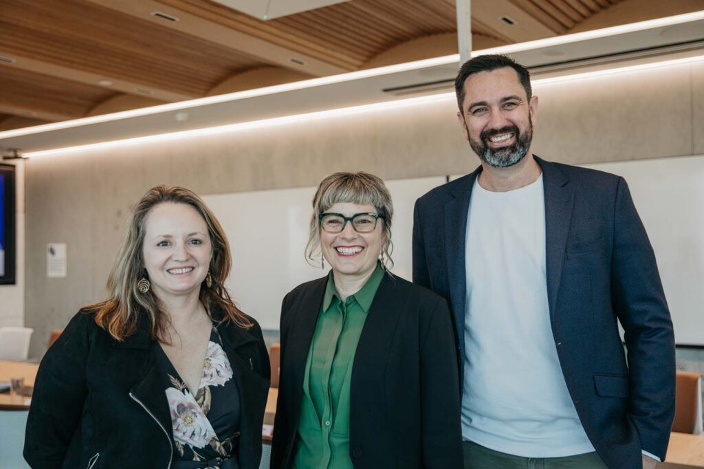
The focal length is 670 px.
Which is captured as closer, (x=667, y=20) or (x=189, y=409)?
(x=189, y=409)

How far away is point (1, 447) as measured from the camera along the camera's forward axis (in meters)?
3.50

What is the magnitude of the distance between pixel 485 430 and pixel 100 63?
4563 millimetres

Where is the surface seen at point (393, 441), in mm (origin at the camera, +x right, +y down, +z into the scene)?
(119, 595, 1914)

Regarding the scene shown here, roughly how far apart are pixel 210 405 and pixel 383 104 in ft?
16.5

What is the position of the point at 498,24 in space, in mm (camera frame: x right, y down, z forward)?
(934, -1336, 4246)

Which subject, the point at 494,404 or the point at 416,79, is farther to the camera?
the point at 416,79

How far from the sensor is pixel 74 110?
725cm

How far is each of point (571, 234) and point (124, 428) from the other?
139 centimetres

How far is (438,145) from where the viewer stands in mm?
6418

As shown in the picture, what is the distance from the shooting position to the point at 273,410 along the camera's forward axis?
3.94 meters

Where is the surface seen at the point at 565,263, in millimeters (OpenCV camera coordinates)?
(628, 84, 1964)

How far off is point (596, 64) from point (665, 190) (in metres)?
1.18

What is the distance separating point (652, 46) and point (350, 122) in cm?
307

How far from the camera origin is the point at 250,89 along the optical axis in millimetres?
5977

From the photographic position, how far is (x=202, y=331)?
2129 mm

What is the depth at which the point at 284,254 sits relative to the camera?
719 cm

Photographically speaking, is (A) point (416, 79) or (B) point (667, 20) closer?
(B) point (667, 20)

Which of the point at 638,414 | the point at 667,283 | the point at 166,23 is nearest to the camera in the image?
the point at 638,414

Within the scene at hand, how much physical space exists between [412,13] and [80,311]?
328 centimetres

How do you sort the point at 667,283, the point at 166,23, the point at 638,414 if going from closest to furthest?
the point at 638,414 < the point at 166,23 < the point at 667,283

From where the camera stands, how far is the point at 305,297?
221 cm

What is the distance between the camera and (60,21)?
14.6ft
